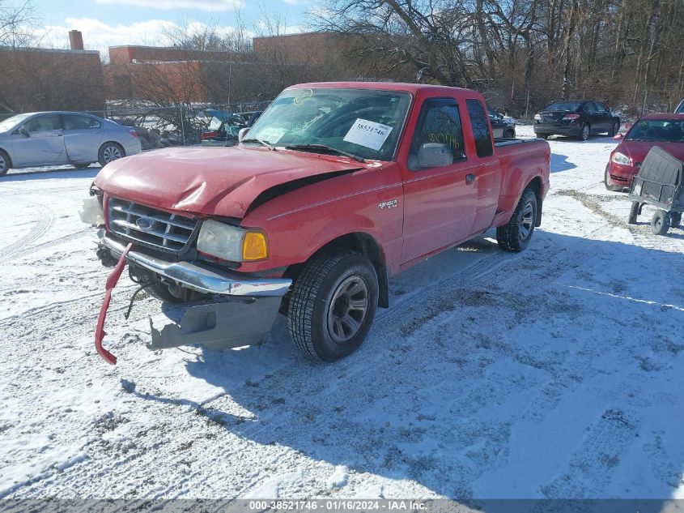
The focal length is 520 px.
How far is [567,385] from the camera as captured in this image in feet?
12.1

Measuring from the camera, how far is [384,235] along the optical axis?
13.5ft

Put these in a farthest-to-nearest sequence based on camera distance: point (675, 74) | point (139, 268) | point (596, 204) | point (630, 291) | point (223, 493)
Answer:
1. point (675, 74)
2. point (596, 204)
3. point (630, 291)
4. point (139, 268)
5. point (223, 493)

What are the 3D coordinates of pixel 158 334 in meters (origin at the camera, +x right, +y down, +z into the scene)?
(-1.14, 0.48, 3.23)

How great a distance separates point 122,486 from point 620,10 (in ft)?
132

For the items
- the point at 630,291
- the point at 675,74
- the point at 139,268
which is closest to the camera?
the point at 139,268

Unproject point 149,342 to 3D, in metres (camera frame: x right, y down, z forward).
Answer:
(-1.52, 0.68, 4.09)

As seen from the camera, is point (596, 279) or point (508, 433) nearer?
point (508, 433)

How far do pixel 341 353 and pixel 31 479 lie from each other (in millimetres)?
2040

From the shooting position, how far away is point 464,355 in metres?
4.08

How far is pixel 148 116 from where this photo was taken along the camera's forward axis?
1902cm

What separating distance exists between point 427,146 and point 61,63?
23.5 m

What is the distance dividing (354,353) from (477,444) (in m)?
1.29

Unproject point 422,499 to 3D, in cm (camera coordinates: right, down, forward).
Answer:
(41, 124, 265)

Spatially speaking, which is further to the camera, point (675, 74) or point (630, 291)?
point (675, 74)

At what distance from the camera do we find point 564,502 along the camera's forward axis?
2.65 meters

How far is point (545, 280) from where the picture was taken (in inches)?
225

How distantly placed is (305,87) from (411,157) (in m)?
1.51

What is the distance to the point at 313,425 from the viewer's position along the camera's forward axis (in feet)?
10.5

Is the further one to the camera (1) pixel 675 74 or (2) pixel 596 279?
(1) pixel 675 74

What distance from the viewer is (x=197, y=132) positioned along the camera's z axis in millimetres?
18875

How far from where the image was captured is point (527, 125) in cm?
2878

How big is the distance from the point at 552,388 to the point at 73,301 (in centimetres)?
417
